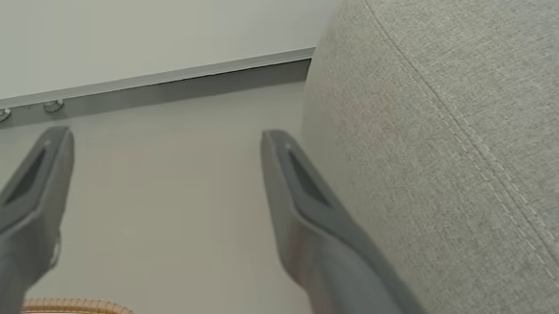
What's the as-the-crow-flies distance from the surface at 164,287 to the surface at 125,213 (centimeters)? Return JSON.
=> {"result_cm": 12.7}
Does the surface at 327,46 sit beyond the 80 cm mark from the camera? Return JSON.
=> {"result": false}
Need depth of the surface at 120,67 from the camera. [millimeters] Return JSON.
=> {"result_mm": 698}
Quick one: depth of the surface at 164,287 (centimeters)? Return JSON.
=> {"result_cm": 56.6}
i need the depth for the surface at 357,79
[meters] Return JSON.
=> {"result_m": 0.360}
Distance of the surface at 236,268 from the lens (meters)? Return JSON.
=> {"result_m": 0.584}
